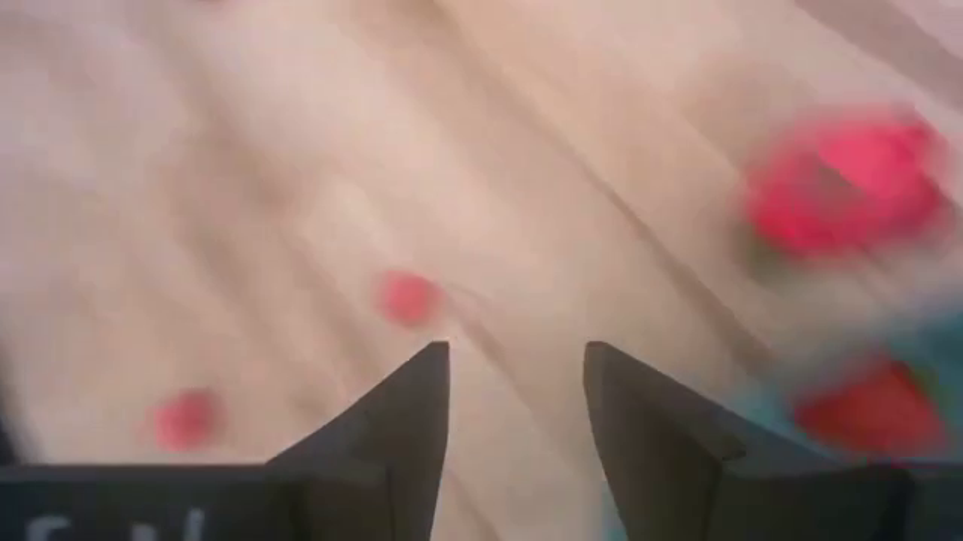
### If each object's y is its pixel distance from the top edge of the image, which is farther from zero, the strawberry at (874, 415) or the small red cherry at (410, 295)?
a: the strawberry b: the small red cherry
a

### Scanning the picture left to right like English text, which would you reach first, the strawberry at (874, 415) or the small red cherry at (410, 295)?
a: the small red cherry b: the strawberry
a

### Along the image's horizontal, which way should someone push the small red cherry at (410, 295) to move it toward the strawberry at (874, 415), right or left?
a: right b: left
a

